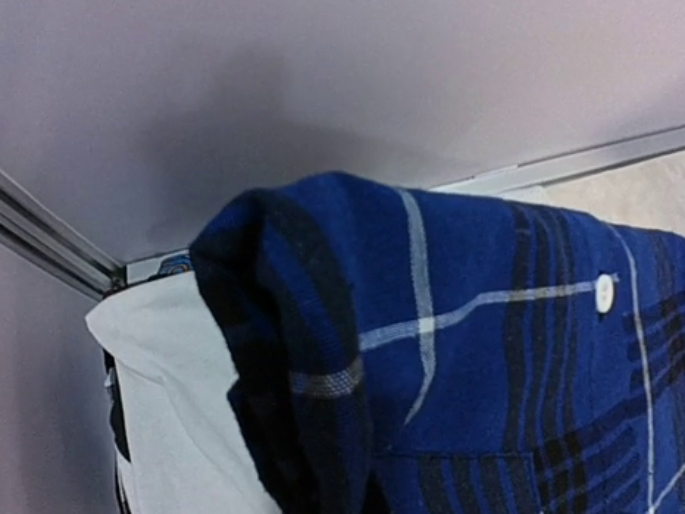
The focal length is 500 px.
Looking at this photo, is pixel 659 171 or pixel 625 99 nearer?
pixel 625 99

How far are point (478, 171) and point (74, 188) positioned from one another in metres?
0.335

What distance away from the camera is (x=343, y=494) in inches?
2.80

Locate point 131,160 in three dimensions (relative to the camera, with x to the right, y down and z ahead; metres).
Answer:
(-0.143, -0.064, 0.315)

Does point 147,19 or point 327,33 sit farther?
point 327,33

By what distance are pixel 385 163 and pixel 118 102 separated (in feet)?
0.690

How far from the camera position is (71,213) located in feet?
1.155

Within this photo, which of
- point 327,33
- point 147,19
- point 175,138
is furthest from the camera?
point 175,138

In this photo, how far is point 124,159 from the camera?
0.311 meters

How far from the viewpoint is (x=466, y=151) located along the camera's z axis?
39.9 centimetres

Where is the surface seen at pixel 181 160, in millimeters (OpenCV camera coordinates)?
(-112, -66, 330)

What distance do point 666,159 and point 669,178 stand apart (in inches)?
0.89

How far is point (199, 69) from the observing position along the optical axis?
0.844 ft

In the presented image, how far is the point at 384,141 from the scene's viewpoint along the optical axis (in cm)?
36.2

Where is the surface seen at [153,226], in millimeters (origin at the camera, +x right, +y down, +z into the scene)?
(-159, -24, 401)

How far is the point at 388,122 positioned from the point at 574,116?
0.169 meters

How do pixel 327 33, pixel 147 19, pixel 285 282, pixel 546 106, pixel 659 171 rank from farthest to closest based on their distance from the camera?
1. pixel 659 171
2. pixel 546 106
3. pixel 327 33
4. pixel 147 19
5. pixel 285 282

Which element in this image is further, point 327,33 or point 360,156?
point 360,156

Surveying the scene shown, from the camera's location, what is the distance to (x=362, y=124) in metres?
0.338

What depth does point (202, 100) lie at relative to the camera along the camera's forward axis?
28.0 centimetres

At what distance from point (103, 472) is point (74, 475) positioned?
0.044 metres

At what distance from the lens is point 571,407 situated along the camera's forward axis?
0.474 ft

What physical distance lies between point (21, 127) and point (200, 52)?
0.125 m
